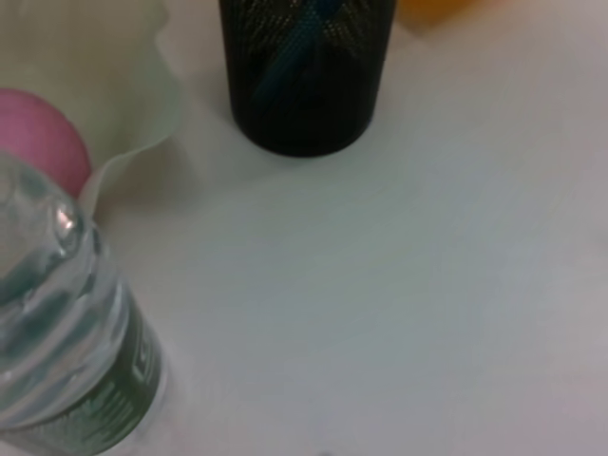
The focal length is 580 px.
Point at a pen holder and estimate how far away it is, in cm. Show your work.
Location: (304, 76)
Edges: (227, 78), (380, 78)
Size in the image = 380 - 227 = 153 px
Actual size ≈ 7.6 cm
Distance from the camera = focal length × actual size / size in the image = 580 × 7.6 / 153 = 28.8 cm
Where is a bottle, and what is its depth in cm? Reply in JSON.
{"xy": [58, 351], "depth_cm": 14.9}
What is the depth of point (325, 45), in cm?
24.7
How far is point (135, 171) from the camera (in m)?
0.297
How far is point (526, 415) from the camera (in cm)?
24.1
